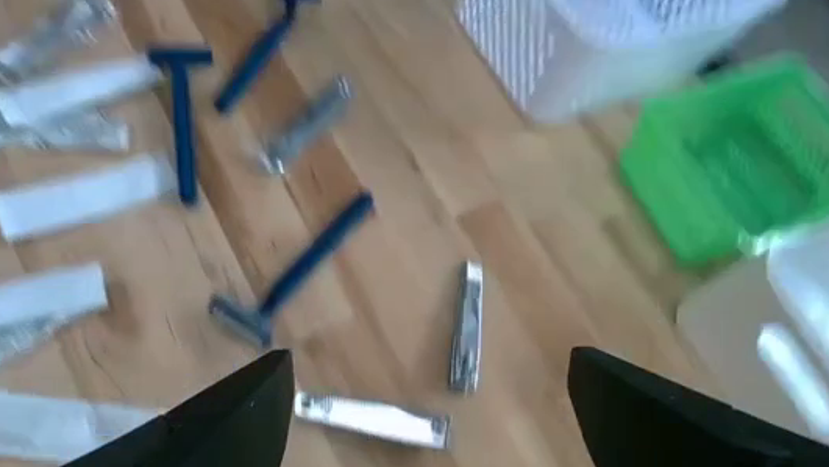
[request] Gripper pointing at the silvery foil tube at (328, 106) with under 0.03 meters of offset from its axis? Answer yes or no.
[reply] no
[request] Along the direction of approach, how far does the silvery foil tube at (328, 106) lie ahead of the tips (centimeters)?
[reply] The axial distance from the jaws to the silvery foil tube at (328, 106) is 24.7 centimeters.
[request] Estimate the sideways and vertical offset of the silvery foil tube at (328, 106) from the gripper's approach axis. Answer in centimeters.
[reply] To center the silvery foil tube at (328, 106) on the tool axis, the gripper moves 5.3 centimeters left and 4.6 centimeters up.
